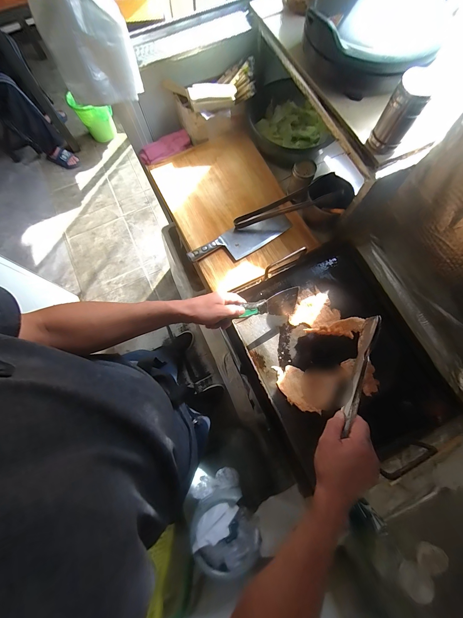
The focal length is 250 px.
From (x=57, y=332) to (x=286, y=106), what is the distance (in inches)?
36.20

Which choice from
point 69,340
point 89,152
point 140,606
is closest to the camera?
point 140,606

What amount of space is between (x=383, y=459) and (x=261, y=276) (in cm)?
53.1

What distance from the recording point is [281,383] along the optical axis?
24.52 inches

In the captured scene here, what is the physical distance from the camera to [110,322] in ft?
1.355

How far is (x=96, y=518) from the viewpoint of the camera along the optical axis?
206mm

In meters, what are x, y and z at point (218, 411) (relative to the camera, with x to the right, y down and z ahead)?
(-0.064, 0.511, 1.229)

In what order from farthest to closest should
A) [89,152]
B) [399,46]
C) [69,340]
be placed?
[89,152], [399,46], [69,340]

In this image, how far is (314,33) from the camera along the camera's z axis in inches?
19.93

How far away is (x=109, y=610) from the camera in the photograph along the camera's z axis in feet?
0.605

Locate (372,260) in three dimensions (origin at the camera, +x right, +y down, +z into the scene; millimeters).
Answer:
(419, -144, 738)

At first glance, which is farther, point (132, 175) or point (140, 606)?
point (132, 175)

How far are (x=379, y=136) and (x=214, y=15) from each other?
65.4 centimetres

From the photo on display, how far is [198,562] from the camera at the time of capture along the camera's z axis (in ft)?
2.079

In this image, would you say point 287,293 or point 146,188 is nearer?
point 287,293

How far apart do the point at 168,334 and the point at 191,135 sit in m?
0.988

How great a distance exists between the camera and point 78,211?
1825 mm

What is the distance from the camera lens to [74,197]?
183.1cm

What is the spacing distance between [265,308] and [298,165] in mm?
430

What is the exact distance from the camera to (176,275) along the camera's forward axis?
100.2 cm

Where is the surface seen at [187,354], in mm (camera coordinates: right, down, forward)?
(-252, 265, 1424)

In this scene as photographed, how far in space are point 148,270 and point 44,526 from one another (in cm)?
152.1
